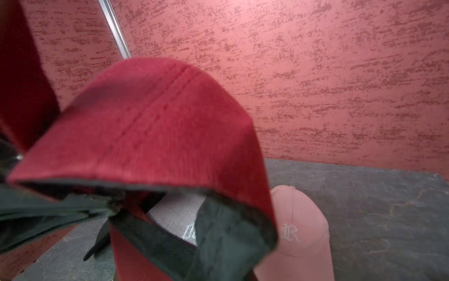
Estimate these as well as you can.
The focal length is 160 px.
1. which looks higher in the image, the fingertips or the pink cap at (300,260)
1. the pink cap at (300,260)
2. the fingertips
2. the fingertips
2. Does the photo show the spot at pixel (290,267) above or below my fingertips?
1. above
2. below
2. below
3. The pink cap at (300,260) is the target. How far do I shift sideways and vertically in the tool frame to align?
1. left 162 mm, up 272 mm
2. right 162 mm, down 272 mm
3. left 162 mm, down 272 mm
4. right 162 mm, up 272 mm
2. right 162 mm, down 272 mm
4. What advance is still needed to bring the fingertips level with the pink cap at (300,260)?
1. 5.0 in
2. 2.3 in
1. 5.0 in
